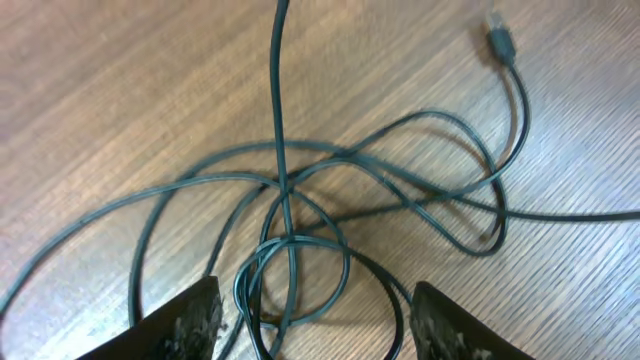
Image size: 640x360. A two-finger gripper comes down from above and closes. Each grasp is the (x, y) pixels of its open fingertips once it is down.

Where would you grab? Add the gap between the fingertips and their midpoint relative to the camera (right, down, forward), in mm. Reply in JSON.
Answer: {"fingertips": [[474, 56], [526, 42]], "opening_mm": 34, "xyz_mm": [111, -81, 198]}

